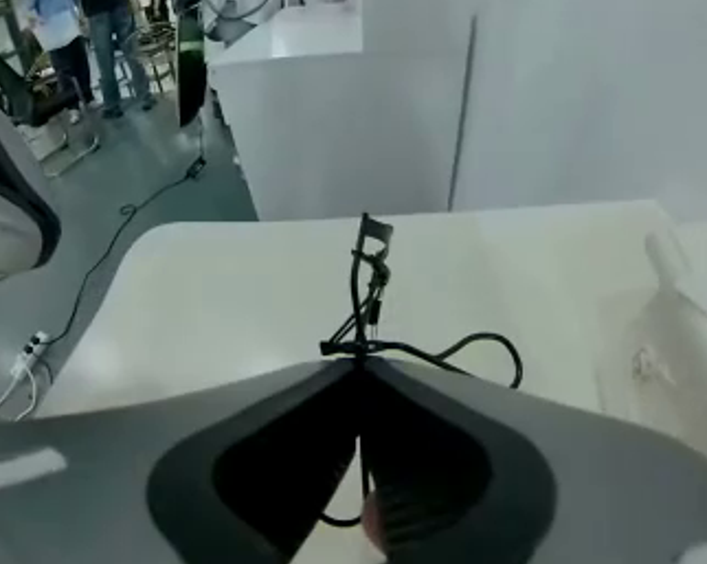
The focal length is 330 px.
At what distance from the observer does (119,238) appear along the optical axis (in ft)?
4.695

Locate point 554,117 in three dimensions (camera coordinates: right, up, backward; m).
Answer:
(0.269, 0.206, -0.355)

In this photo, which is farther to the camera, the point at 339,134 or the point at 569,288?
the point at 339,134

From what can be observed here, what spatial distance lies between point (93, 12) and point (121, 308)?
10.086 feet

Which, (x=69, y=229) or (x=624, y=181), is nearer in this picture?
(x=624, y=181)

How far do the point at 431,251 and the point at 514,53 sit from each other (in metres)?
0.451

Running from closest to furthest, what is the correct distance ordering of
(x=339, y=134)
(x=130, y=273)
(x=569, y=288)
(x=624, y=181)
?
(x=569, y=288), (x=130, y=273), (x=624, y=181), (x=339, y=134)

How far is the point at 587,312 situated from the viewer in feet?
0.573

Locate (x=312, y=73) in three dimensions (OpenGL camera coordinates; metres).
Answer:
(-0.095, 0.449, -0.623)

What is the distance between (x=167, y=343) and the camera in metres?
0.185

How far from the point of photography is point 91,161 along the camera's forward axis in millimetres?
1917

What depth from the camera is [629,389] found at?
0.143m

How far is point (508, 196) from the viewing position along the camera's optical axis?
0.543 m

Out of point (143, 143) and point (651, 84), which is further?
point (143, 143)

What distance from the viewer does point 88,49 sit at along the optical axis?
1917 millimetres

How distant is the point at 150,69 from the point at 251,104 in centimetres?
268.0

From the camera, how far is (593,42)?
0.243m

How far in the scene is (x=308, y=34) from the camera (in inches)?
28.61

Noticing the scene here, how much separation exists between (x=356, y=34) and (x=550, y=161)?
618 mm

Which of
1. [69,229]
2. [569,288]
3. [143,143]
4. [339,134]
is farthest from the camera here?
[143,143]

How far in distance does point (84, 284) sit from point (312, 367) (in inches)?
65.04

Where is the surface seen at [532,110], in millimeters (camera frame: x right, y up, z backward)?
(270, 244, -406)

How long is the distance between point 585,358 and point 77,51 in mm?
3480
